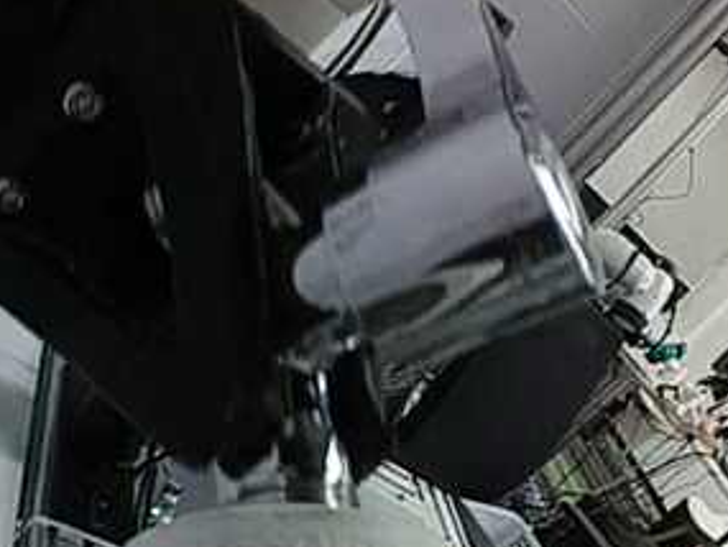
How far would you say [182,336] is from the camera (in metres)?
0.115

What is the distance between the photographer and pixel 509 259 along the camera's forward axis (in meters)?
0.105

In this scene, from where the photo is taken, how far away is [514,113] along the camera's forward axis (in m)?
0.110

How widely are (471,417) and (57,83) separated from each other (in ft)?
4.798

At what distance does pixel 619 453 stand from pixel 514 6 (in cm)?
393.6

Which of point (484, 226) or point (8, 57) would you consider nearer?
point (484, 226)

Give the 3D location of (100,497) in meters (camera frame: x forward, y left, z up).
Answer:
(0.635, 0.203, -0.171)

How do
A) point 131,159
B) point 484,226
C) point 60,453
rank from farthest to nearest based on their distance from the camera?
1. point 60,453
2. point 131,159
3. point 484,226

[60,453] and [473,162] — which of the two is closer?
[473,162]

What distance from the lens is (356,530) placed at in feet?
0.246

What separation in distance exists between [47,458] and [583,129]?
1.896 feet

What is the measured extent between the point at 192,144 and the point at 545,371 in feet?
5.138

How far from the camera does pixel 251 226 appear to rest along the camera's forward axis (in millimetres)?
120

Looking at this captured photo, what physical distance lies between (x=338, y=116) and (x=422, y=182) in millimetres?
59

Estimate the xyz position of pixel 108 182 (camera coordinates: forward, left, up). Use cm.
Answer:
(14.2, 4.3, 1.6)

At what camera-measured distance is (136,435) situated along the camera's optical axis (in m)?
0.660

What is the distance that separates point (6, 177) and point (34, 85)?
16 mm

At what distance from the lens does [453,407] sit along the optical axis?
1494 mm

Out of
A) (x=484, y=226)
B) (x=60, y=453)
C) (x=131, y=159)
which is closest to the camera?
(x=484, y=226)

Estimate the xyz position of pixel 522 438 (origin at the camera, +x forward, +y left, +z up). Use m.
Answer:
(1.705, -0.320, -0.326)

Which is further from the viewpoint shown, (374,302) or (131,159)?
(131,159)

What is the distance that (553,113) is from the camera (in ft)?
2.714

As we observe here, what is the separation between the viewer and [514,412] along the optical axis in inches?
64.15
